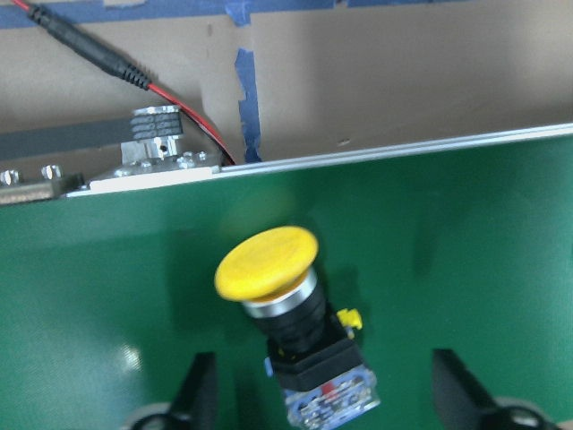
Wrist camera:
The camera is separated from the spot at pixel [50, 275] by 15 cm.
The camera is separated from the spot at pixel [215, 294] by 17 cm.
The camera is separated from the spot at pixel [118, 184] by 15 cm.
The camera is separated from the spot at pixel [542, 103] by 24 cm.
